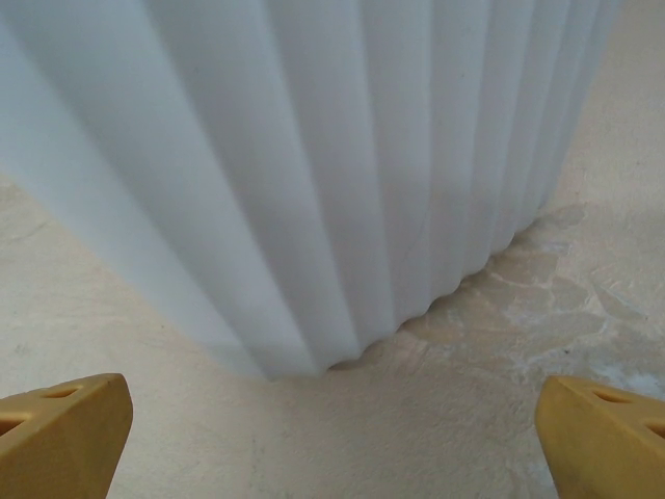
How far is the bin at 313,156 to the table at 499,417? Report lengths in mm. A rough figure will do. Just the number.
=> 127
Taking 45 mm as the threshold, is the bin at 313,156 beyond it from the camera? Reply YES or NO.
=> YES
Quick one: depth of the table at 499,417? Report lengths in mm. A rough figure will do. Just the number.
=> 154
40 mm: is the spot at pixel 313,112 farther than that from the camera? Reply YES or NO.
=> YES
Guess how far the spot at pixel 156,56 is from the lens. Report lengths in mm. A rough figure will do. Just the number.
=> 61
In this picture, how far from the camera is the spot at pixel 135,78? Report lengths in mm. A rough figure will do. Just the number.
=> 63
Could you check if the spot at pixel 337,262 is closer to the camera than 200 mm? Reply YES or NO.
=> YES
Is it the case that the spot at pixel 343,18 lies farther from the camera than the spot at pixel 591,73? Reply YES or NO.
=> NO
